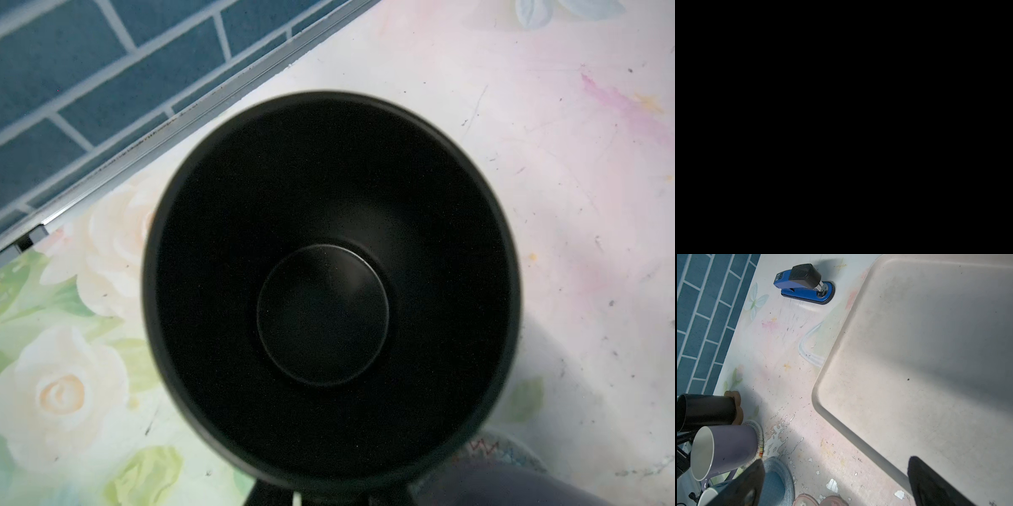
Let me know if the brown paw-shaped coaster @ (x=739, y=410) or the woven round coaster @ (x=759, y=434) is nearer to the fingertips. The woven round coaster
